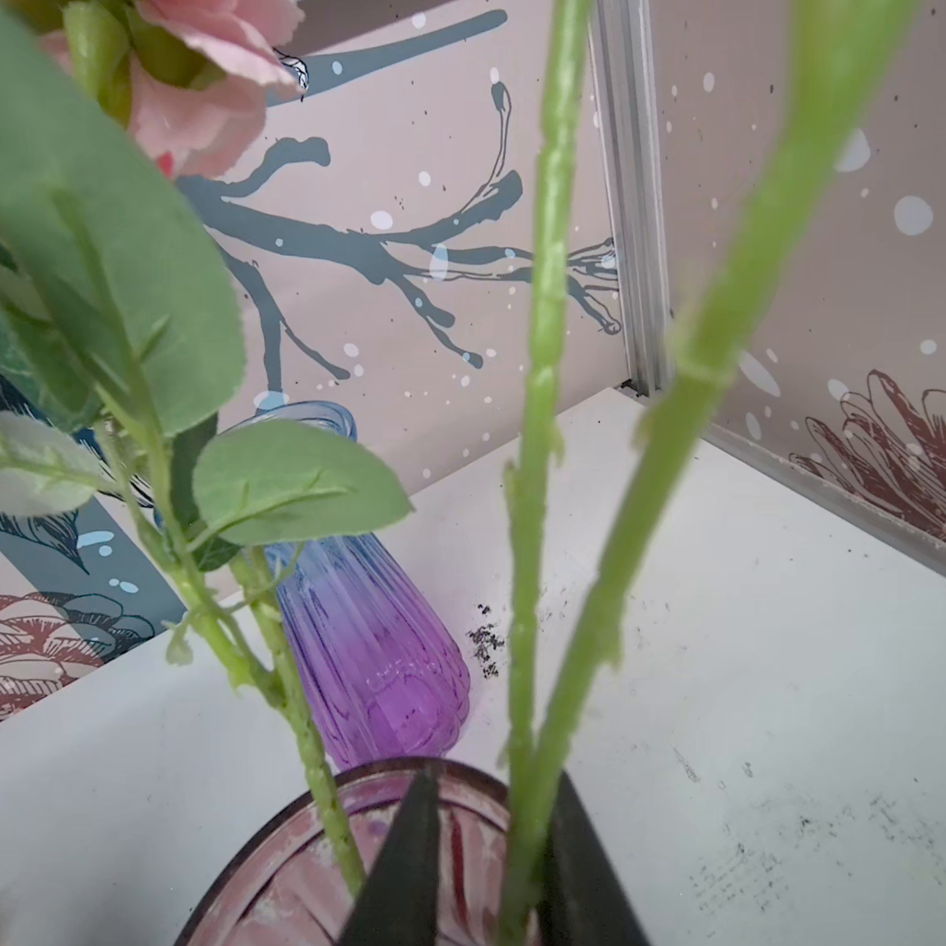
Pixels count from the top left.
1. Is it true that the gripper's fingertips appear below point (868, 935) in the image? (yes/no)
No.
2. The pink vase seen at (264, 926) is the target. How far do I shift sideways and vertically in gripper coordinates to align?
Left by 5.2 centimetres / down by 5.8 centimetres.
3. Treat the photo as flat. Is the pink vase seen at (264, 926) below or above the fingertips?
Below.
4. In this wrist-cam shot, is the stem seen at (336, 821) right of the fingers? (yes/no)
No.
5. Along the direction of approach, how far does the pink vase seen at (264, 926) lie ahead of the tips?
Roughly 1.0 centimetres.
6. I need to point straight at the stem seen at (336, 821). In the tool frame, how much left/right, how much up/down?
Left by 3.5 centimetres / down by 3.8 centimetres.
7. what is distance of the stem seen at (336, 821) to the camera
Roughly 12.9 centimetres.
